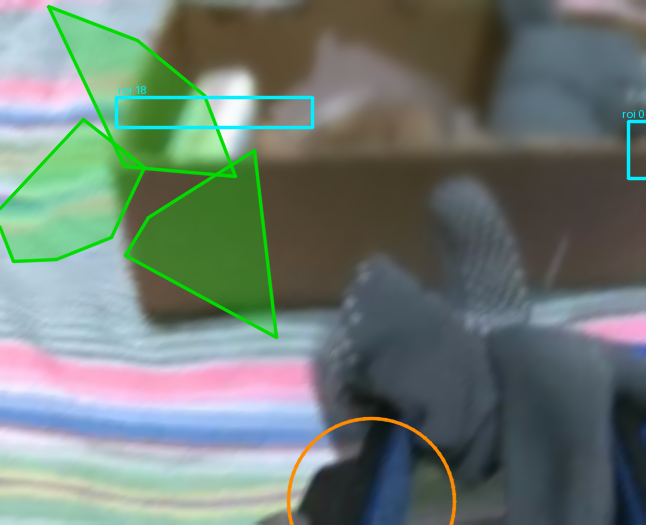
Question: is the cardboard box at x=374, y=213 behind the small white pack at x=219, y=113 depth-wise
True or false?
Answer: false

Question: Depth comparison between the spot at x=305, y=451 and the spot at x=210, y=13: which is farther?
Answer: the spot at x=210, y=13

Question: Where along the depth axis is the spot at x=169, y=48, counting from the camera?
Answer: ~23.3cm

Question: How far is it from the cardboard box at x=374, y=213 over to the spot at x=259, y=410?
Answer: ~7.0cm

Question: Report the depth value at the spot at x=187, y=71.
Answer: ~25.7cm

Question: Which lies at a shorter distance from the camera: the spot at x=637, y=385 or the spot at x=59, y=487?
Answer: the spot at x=637, y=385

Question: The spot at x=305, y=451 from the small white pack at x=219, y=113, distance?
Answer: ~11.3cm

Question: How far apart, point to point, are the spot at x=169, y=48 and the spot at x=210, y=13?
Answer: ~2.8cm

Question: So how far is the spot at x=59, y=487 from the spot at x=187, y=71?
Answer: ~17.6cm

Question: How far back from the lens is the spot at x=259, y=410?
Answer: ~18.7cm

